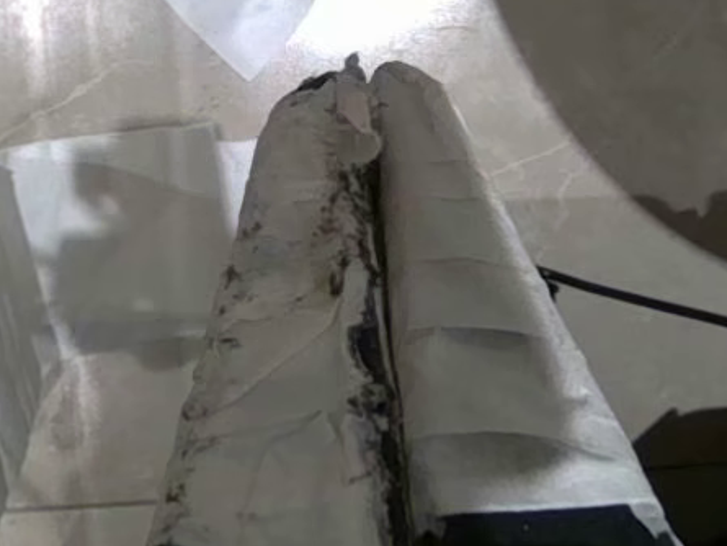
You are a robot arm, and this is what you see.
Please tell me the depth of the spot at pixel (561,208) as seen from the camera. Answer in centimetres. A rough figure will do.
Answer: 62 cm.
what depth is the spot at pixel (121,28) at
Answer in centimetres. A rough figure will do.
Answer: 58 cm.
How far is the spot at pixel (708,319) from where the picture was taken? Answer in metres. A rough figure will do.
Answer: 0.64 m.
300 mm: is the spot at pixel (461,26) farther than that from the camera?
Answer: Yep.
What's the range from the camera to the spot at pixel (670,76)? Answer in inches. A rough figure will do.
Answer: 24 in.
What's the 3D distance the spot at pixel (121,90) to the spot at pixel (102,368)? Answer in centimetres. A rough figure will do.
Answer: 16 cm.
